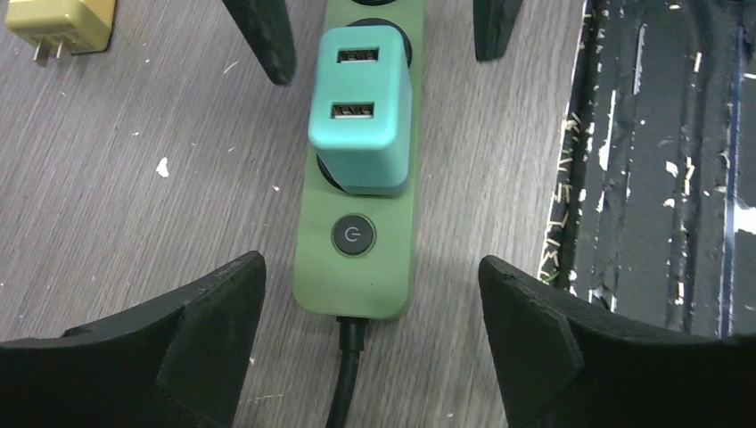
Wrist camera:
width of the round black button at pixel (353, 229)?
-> 0.016 metres
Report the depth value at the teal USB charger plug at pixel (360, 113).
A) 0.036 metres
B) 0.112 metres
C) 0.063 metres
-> B
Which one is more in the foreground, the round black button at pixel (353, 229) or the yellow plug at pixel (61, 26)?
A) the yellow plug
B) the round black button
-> B
